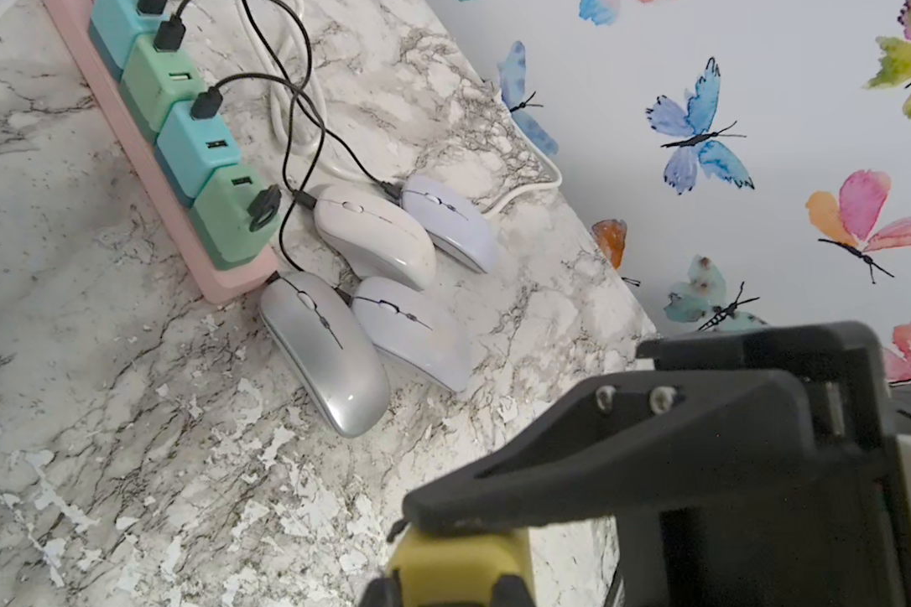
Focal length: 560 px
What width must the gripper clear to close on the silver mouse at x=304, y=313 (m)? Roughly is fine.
Roughly 0.05m
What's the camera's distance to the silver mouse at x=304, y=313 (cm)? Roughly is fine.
Roughly 37cm
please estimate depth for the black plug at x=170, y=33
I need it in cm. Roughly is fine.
Roughly 31cm
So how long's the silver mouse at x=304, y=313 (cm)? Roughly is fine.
Roughly 11cm
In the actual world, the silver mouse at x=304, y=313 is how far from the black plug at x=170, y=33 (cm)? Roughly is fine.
Roughly 17cm
